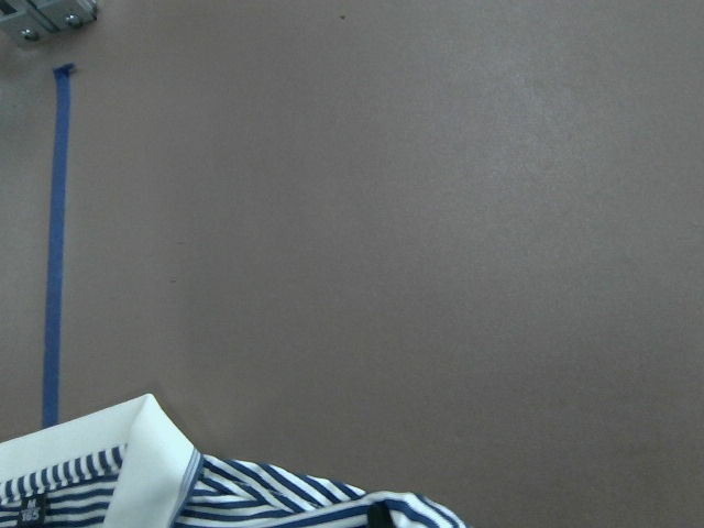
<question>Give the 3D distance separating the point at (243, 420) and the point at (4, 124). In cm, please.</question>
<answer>25.8</answer>
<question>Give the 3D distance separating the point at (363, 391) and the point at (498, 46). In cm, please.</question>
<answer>19.0</answer>
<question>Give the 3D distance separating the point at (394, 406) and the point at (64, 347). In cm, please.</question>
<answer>18.2</answer>
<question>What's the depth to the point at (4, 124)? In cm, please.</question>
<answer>33.2</answer>
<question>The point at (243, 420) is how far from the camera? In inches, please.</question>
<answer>9.5</answer>
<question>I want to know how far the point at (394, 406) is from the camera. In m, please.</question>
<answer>0.229</answer>
